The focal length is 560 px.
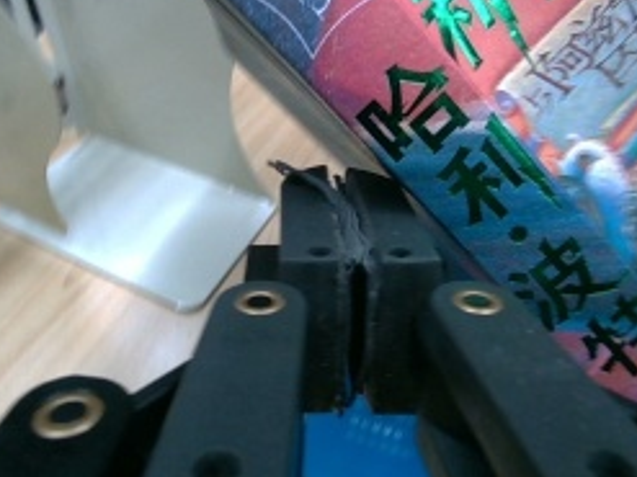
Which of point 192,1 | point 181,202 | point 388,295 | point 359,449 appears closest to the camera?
point 388,295

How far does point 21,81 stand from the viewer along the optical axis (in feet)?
0.633

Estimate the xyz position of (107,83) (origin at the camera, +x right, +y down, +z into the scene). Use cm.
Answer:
(-11.8, -8.6, 30.4)

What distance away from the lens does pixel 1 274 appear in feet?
0.882

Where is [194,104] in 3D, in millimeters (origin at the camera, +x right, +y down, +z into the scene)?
(-64, -70, 287)

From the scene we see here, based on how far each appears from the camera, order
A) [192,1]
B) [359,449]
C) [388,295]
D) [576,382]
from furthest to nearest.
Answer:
[192,1]
[359,449]
[388,295]
[576,382]

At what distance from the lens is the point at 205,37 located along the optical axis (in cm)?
25.4

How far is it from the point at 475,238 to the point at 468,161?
0.014 metres

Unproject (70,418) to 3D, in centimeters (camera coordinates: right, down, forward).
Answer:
(-2.8, 2.0, 6.1)

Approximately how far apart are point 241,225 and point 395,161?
20.7 centimetres

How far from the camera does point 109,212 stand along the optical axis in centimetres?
29.8

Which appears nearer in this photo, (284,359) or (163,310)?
(284,359)

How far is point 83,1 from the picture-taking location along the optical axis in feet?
0.886

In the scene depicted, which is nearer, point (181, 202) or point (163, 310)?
point (163, 310)

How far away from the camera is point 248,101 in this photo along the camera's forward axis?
0.382m

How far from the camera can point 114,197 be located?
0.307 meters

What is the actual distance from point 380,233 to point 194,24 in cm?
20.0

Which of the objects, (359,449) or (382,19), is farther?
(359,449)

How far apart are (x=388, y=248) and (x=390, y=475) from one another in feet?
0.420

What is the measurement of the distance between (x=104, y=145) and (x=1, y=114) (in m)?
0.124

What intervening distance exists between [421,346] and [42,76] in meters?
0.167

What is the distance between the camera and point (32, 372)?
0.236 m

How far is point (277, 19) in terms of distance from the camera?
0.310ft
